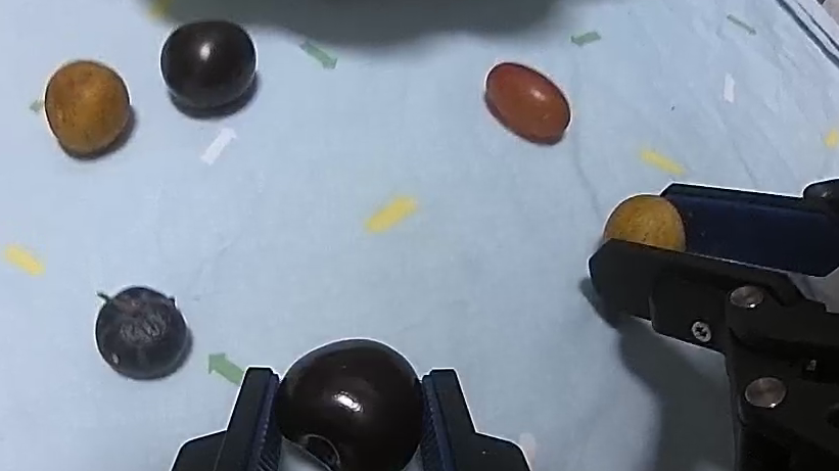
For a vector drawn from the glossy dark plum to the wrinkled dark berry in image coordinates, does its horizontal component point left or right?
left

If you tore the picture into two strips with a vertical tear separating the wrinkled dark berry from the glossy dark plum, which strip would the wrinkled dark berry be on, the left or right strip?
left

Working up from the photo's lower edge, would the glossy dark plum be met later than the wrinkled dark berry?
no

